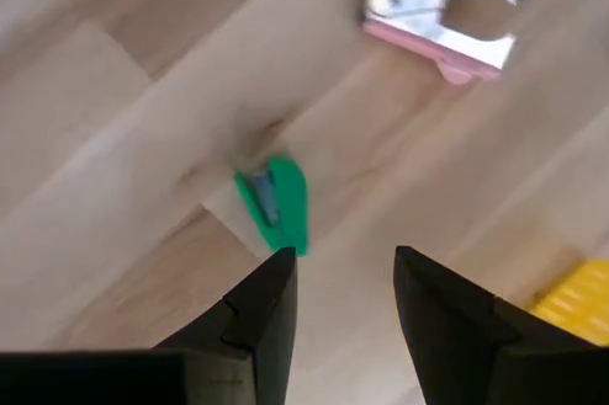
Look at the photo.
Which way would a fan aimed from the small green stapler near (x=275, y=203) at the pink stapler remover near (x=441, y=20) push the air, right or left as seen by the camera?
a: right b: left
-> a
Is this statement true or false: the pink stapler remover near (x=441, y=20) is not to the left of the small green stapler near (x=275, y=203)?
a: true b: false
-> a
Reading the picture downward from its upper edge, which comes last, the pink stapler remover near (x=441, y=20) or the small green stapler near (x=275, y=203)?
a: the pink stapler remover b: the small green stapler
-> b
